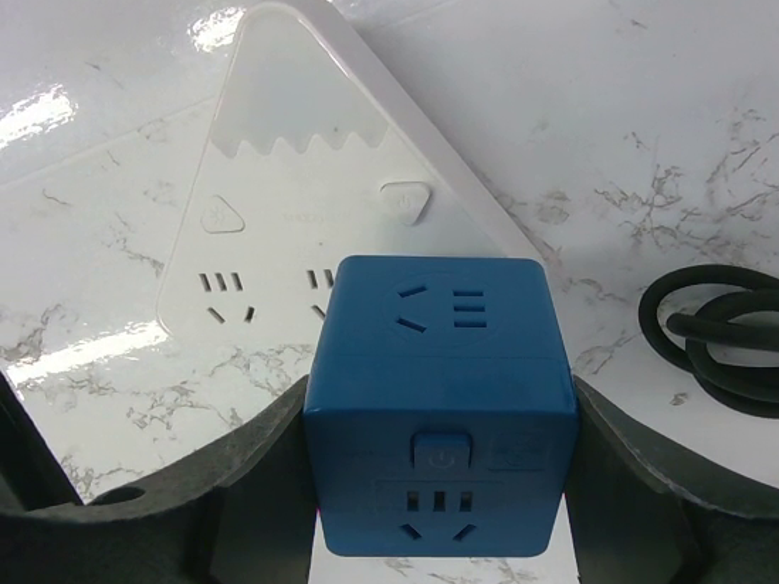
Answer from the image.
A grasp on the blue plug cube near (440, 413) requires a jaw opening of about 2.2 in.
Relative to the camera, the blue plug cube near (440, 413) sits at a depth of 4.6 in.
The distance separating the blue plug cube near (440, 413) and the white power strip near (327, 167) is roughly 3.8 in.
